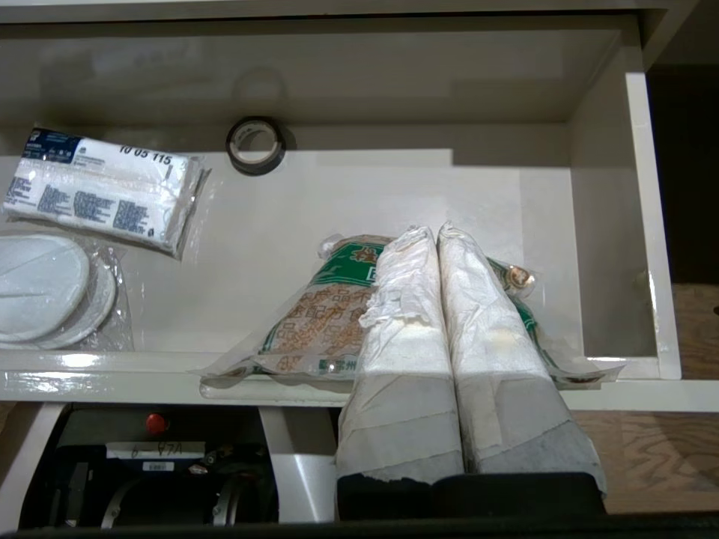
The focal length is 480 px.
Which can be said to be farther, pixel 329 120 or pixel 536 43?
pixel 329 120

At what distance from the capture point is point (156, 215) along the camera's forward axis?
50.7cm

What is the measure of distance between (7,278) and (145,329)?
0.443 feet

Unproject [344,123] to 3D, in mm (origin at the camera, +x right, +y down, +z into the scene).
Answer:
(-16, -163, 542)

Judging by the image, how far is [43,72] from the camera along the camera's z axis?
0.466 m

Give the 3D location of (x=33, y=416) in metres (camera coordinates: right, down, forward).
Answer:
(-0.415, 0.188, 0.643)

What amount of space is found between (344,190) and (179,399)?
292mm

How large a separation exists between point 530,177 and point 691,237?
0.567 metres

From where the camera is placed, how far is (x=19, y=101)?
1.725 feet

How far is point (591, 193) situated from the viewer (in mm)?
446

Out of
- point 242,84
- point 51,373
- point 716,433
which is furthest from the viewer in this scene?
point 716,433

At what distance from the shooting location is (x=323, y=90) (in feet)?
1.560

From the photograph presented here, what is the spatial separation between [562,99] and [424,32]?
17.4 cm

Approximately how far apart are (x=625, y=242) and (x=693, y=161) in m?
0.707

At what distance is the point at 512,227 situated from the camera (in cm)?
49.9

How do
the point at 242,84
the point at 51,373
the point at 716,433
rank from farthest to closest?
the point at 716,433 > the point at 242,84 > the point at 51,373

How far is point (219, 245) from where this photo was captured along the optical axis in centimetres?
53.1

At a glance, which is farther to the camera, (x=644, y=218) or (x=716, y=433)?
(x=716, y=433)

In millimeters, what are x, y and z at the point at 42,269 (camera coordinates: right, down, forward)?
(-311, 0, 496)

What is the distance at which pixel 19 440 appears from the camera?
637mm

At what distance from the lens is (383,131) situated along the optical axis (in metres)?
0.536

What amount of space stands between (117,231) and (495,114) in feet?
1.346
